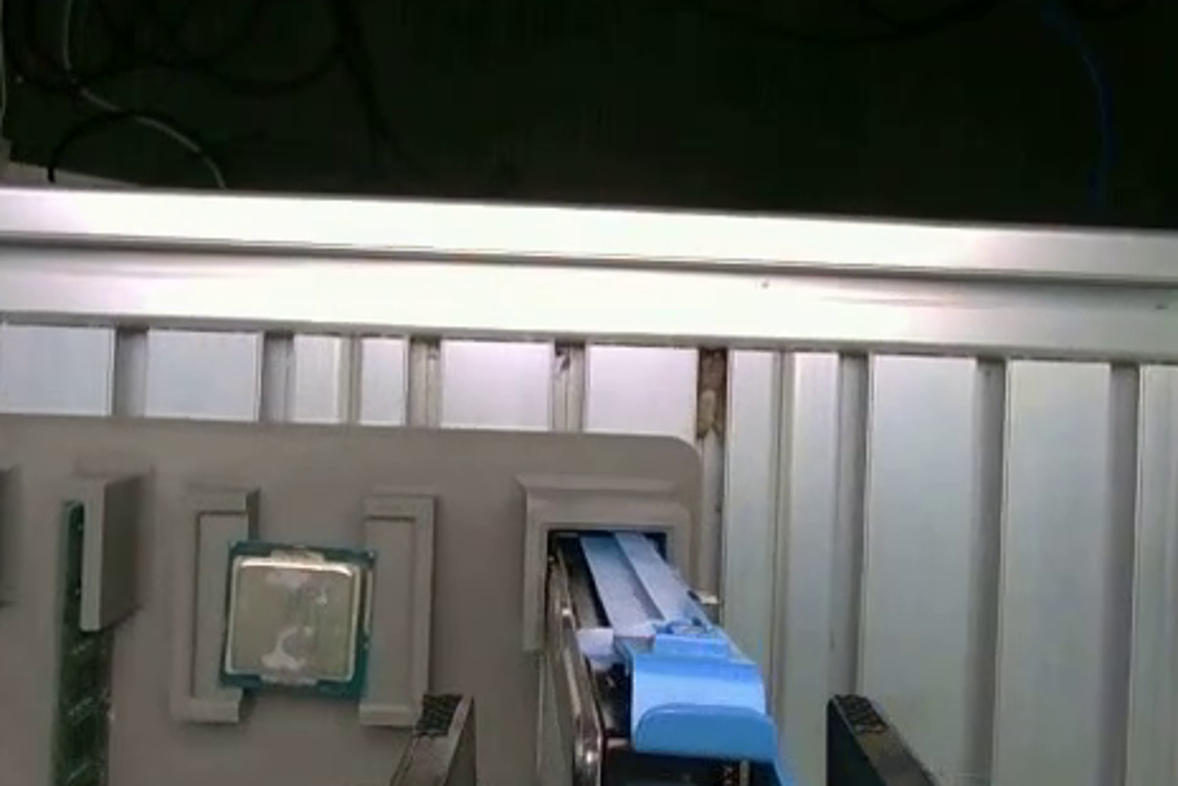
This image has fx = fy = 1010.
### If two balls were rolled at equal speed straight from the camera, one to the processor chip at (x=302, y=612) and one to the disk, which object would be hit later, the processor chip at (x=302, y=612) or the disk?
The processor chip

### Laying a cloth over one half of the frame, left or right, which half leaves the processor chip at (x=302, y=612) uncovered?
Right

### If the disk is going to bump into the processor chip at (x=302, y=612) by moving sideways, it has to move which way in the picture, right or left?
Left

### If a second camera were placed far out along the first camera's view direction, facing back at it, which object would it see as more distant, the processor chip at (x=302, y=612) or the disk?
The disk

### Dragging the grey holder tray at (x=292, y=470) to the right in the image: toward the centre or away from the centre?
Toward the centre

